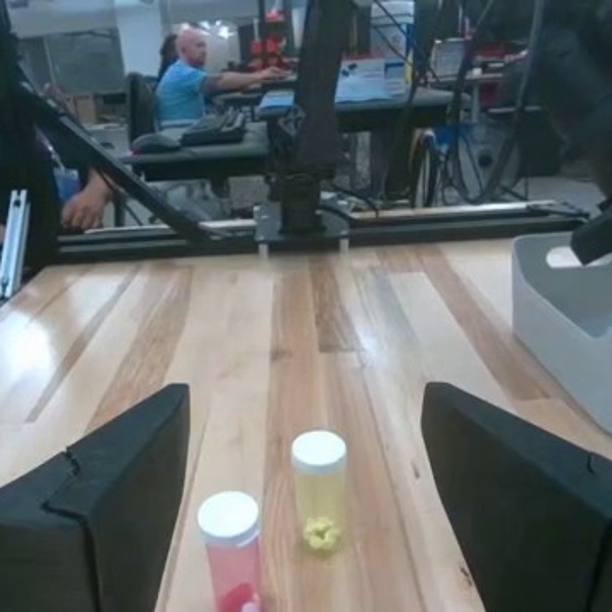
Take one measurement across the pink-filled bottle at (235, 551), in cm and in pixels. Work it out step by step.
Actual span ≈ 2.2 cm
Endpoints: (207, 552), (258, 551)
Apparent span = √((258 − 207)² + (552 − 551)²) = 51 px
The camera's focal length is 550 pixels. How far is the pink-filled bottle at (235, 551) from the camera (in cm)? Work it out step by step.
Depth = focal length × actual span ÷ apparent span = 550 × 2.2 ÷ 51 = 23.7 cm
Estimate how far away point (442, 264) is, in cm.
64.8
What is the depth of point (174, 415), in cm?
8.9
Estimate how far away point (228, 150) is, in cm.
119.4
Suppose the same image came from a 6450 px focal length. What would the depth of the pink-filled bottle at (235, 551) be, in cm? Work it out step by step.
Depth = focal length × actual span ÷ apparent span = 6450 × 2.2 ÷ 51 = 278.2 cm
